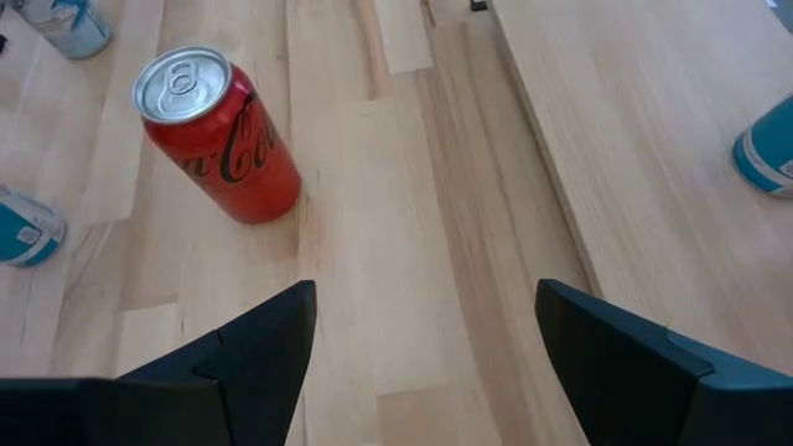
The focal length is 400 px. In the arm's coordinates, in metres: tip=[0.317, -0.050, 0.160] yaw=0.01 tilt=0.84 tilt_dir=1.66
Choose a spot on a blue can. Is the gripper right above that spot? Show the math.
Blue can: at (31, 222)
Spot straight below the gripper: (434, 374)
Error right in the image ≈ -0.295 m
Error up in the image ≈ 0.106 m
Image right, in the arm's axes = (cos(yaw), sin(yaw)) = (cos(0.01), sin(0.01)) = (1.000, 0.010)
Image up, in the arm's axes = (-sin(yaw), cos(yaw)) = (-0.010, 1.000)
Move = error right · image right + error up · image up = -0.295 · (1.000, 0.010) + 0.106 · (-0.010, 1.000) = (-0.296, 0.103) m
Target = tip + move = (0.317, -0.050) + (-0.296, 0.103) = (0.021, 0.053) m
Distance to move = √((-0.296)² + 0.103²) = 0.313 m
Lined up (within 0.02 m)? 0.313 ≥ 0.02, so no
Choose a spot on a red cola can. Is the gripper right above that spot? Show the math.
Red cola can: at (207, 123)
Spot straight below the gripper: (434, 374)
Error right in the image ≈ -0.113 m
Error up in the image ≈ 0.111 m
Image right, in the arm's axes = (cos(yaw), sin(yaw)) = (cos(0.01), sin(0.01)) = (1.000, 0.010)
Image up, in the arm's axes = (-sin(yaw), cos(yaw)) = (-0.010, 1.000)
Move = error right · image right + error up · image up = -0.113 · (1.000, 0.010) + 0.111 · (-0.010, 1.000) = (-0.114, 0.110) m
Target = tip + move = (0.317, -0.050) + (-0.114, 0.110) = (0.203, 0.060) m
Distance to move = √((-0.114)² + 0.110²) = 0.158 m
Lined up (within 0.02 m)? 0.158 ≥ 0.02, so no
